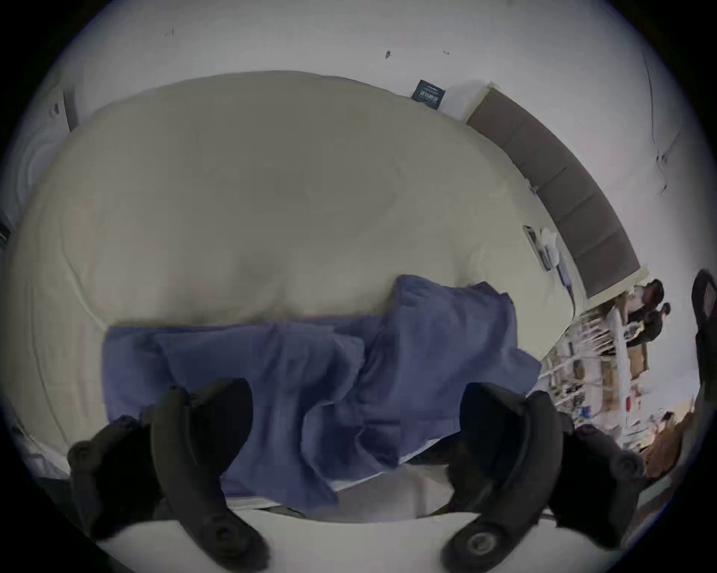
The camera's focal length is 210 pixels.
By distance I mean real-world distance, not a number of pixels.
Q: Calculate the distance from the point at x=344, y=229 to the point at x=426, y=256.
A: 10.8 centimeters
Q: Calculate the distance from the point at x=412, y=214 to the point at x=395, y=129.
A: 29.9 centimeters
Q: Calculate the distance from the point at x=328, y=248 to the point at x=380, y=295.
A: 6.9 centimeters
Q: Along the viewing direction, how far away is the point at x=412, y=214?
A: 27.6 centimeters
